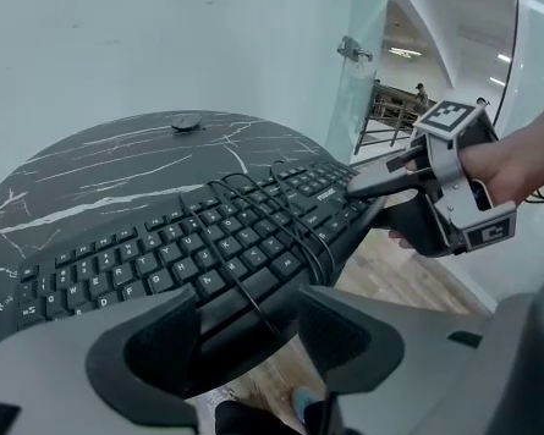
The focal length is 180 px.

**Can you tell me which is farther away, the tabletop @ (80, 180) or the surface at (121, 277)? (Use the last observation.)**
The tabletop @ (80, 180).

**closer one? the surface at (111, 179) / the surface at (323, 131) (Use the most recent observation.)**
The surface at (111, 179).

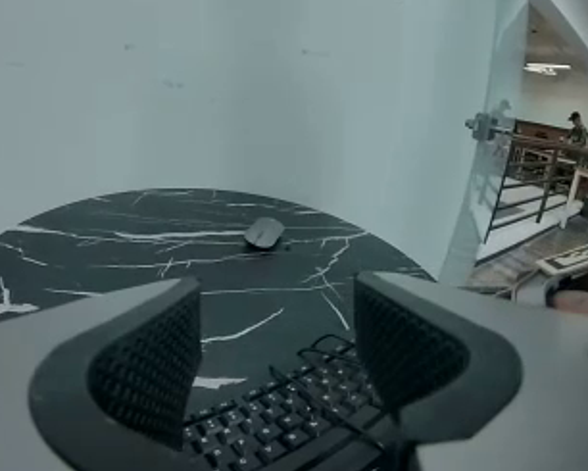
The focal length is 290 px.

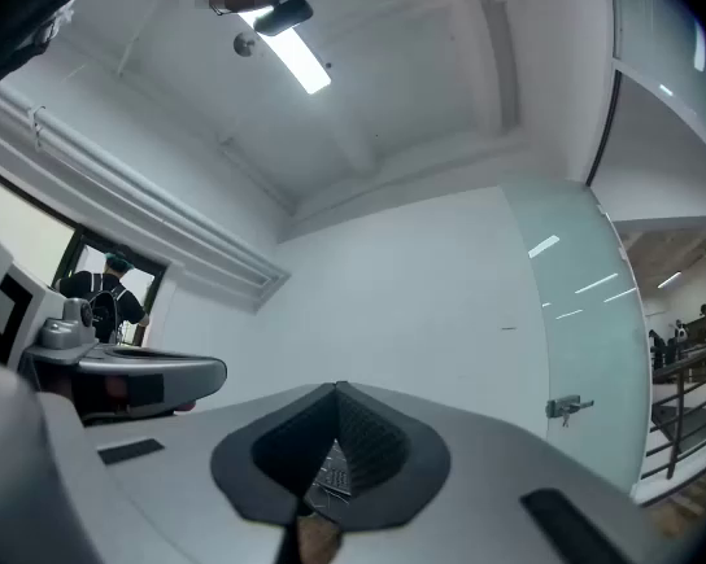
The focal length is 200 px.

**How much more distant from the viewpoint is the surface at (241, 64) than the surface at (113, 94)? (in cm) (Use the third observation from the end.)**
21.3cm.

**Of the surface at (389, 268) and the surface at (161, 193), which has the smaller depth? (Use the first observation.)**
The surface at (161, 193).

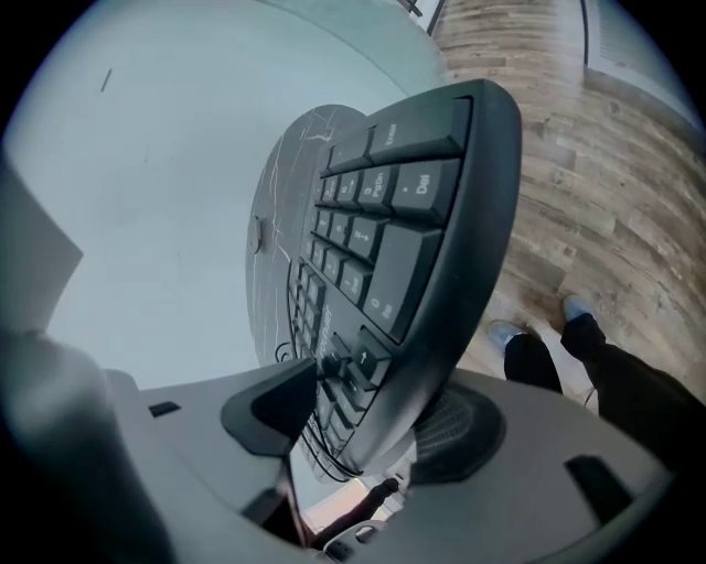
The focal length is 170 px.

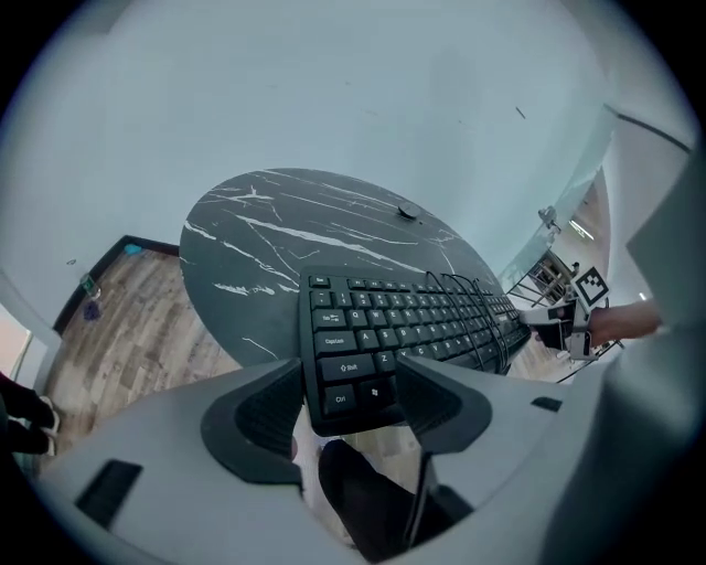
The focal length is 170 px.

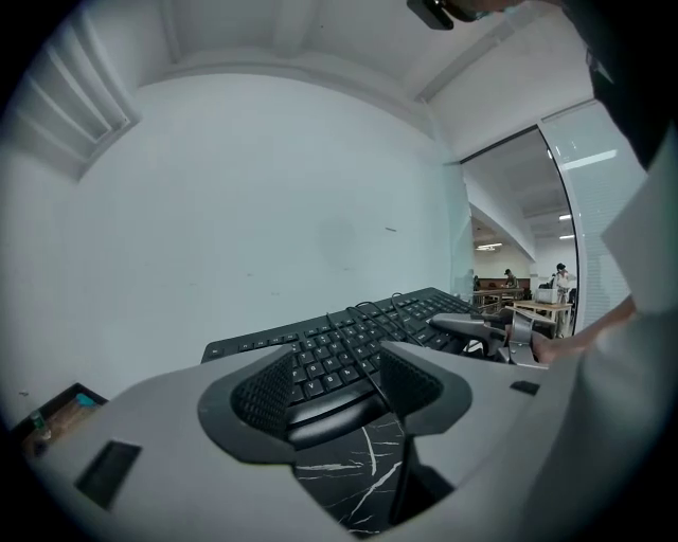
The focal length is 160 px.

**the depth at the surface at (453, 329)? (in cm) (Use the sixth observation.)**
18.2cm.

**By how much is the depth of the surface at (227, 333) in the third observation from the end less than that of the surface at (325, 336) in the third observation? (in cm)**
78.5cm.

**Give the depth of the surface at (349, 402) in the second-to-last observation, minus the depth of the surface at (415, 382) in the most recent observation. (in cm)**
2.5cm.

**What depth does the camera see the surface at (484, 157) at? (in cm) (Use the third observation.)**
163.4cm.

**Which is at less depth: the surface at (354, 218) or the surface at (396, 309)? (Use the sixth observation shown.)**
The surface at (396, 309).

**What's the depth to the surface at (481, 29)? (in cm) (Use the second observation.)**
96.9cm.

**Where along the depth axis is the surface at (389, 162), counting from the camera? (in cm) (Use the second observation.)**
104.0cm.

